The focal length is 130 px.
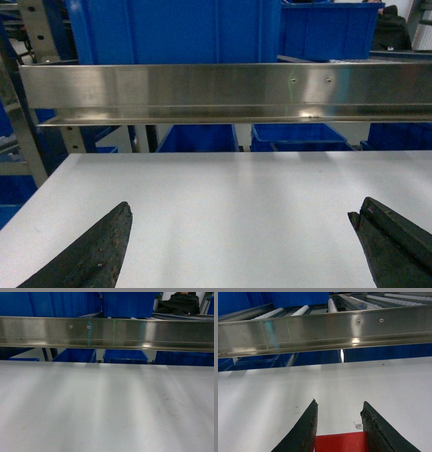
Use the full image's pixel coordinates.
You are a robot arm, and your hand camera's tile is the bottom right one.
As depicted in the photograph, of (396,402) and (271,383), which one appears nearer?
(396,402)

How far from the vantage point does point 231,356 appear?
389 mm

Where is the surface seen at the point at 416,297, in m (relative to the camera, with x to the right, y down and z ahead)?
(0.493, -0.435, 0.747)

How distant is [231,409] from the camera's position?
14.11 inches

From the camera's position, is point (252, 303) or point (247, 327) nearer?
point (247, 327)

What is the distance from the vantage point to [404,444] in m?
0.062

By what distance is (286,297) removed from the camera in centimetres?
74.8

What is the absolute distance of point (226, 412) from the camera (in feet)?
1.161

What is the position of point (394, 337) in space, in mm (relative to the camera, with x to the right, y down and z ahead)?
(188, -107, 377)

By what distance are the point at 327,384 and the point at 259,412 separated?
0.646 feet

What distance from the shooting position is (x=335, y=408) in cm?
33.9

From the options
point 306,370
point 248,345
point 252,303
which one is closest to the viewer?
point 248,345

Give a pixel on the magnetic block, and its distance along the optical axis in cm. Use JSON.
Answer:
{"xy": [341, 443], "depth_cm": 7.6}

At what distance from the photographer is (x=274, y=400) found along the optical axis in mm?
372

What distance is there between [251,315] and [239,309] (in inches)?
2.42

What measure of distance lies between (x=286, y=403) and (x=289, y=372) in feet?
0.428

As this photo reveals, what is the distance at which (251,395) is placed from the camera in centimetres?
39.3

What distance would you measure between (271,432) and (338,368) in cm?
27.3
